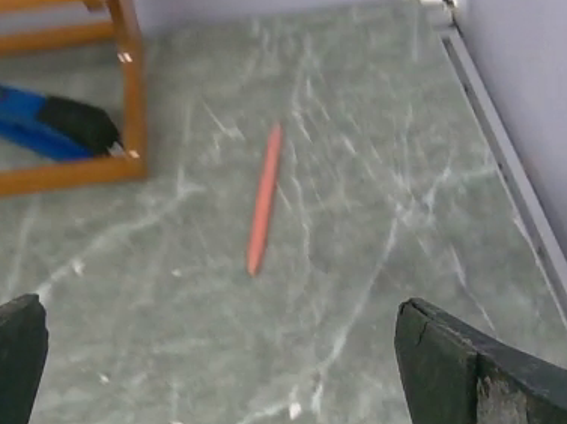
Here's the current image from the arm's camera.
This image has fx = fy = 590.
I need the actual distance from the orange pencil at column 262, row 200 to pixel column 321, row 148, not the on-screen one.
The straight-line distance between the orange pencil at column 262, row 200 and pixel column 321, row 148 is 7.5 centimetres.
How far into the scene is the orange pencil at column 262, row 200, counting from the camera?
The distance between the camera and the orange pencil at column 262, row 200 comes out to 46.7 centimetres.
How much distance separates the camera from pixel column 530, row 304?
Looking through the camera, pixel column 530, row 304 is about 42.6 centimetres away.
